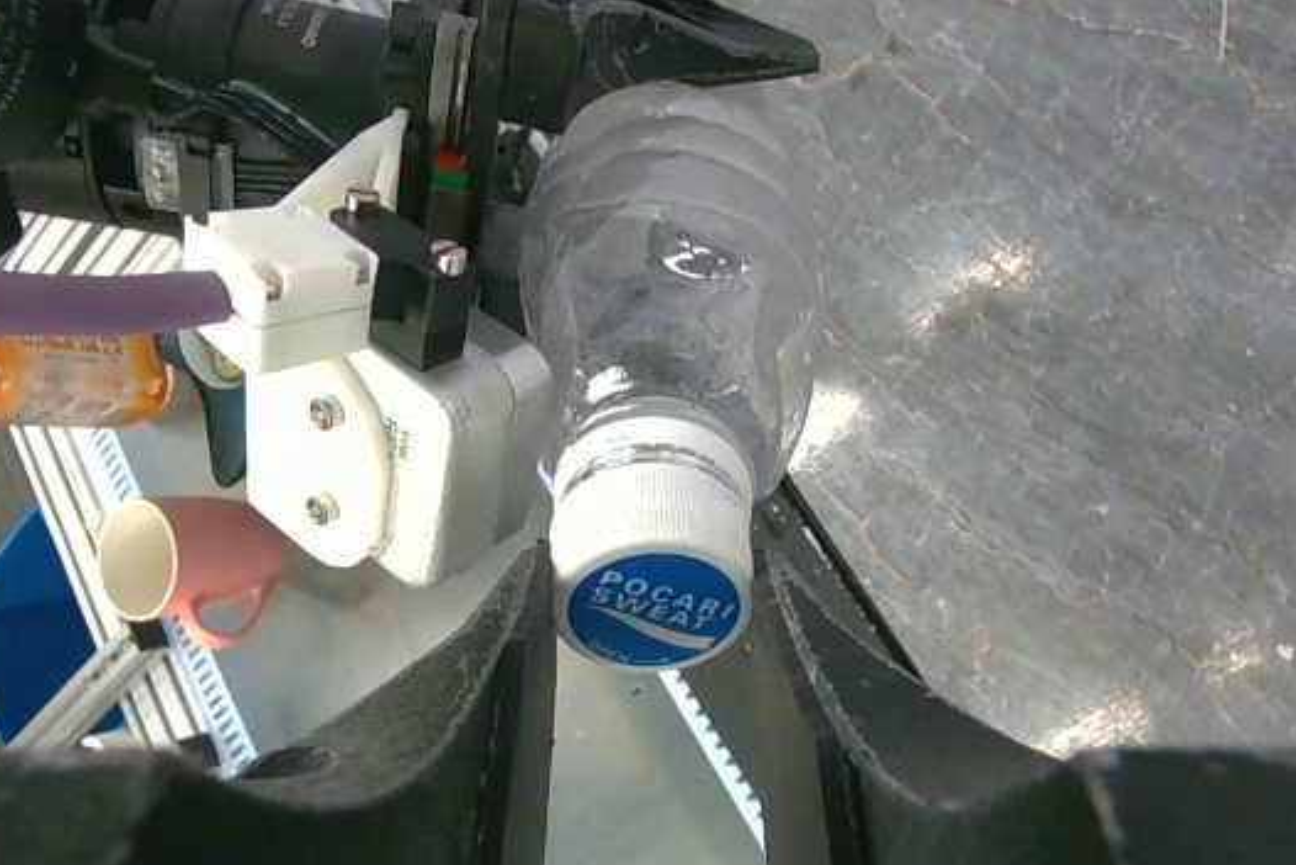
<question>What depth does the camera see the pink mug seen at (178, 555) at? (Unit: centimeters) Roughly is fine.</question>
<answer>It's roughly 62 centimeters from the lens.</answer>
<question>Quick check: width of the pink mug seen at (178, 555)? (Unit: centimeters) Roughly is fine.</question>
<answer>I'd estimate 8 centimeters.</answer>
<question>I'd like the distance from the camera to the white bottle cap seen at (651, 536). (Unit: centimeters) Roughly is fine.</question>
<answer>Roughly 13 centimeters from the viewpoint.</answer>
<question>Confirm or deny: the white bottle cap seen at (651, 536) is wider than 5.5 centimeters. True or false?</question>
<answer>false</answer>
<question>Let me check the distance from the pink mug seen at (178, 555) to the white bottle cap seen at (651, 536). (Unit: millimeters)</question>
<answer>Best guess: 590 millimeters.</answer>
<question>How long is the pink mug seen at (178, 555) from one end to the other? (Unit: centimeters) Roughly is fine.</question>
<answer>Somewhere around 12 centimeters.</answer>
